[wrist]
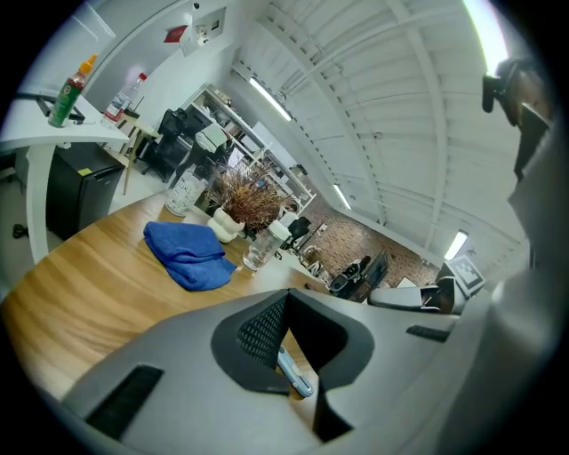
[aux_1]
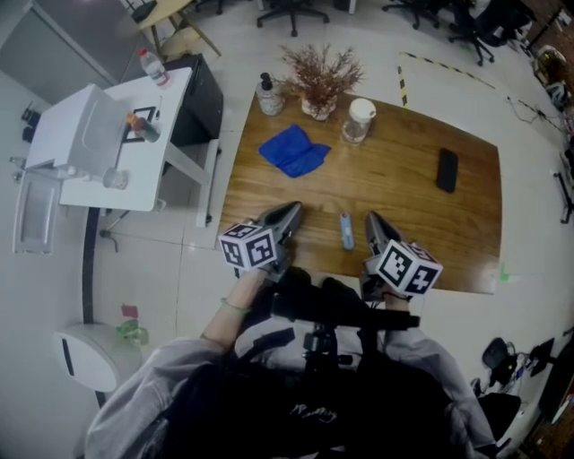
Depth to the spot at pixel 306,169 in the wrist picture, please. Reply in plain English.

Approximately 3.98 m.

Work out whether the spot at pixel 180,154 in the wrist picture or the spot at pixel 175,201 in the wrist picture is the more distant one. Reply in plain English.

The spot at pixel 180,154 in the wrist picture is the farther one.

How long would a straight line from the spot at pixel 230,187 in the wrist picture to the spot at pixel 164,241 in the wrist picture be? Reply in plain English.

About 0.21 m.

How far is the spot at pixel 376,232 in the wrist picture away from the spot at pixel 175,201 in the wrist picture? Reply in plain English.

Best guess: 4.73 m.

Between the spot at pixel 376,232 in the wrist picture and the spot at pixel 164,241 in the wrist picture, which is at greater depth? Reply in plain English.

The spot at pixel 376,232 in the wrist picture.

